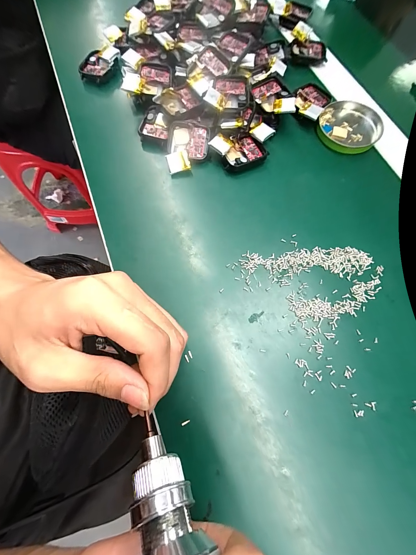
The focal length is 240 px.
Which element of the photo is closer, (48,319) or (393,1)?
(48,319)

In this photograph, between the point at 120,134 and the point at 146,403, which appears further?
the point at 120,134

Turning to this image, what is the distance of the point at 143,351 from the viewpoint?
120 millimetres

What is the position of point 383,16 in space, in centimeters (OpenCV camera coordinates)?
(61.9, -91.7, 85.5)

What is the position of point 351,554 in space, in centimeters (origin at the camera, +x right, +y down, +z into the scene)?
(9.2, 17.7, 15.4)

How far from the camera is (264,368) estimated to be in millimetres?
189

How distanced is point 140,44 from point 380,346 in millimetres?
395

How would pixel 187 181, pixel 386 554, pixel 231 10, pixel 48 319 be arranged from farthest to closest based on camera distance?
pixel 231 10 → pixel 187 181 → pixel 386 554 → pixel 48 319

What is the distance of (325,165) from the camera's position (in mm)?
249

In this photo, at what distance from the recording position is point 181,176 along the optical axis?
250mm

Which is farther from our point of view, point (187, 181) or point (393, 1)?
point (393, 1)

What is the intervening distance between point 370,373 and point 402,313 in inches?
2.35

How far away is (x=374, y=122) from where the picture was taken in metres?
0.264

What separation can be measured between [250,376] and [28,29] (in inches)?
25.92

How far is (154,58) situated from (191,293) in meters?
0.275

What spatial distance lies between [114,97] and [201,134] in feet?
0.418

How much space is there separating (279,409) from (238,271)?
11.3cm

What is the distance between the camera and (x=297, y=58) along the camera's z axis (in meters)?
0.294

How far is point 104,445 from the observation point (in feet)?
0.860

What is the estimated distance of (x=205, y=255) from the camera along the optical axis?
22.2cm

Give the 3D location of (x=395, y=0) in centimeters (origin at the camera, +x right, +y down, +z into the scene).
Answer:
(63.1, -93.0, 81.7)

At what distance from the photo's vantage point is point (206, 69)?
253 mm

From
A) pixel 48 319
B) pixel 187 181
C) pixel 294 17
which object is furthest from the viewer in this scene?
pixel 294 17
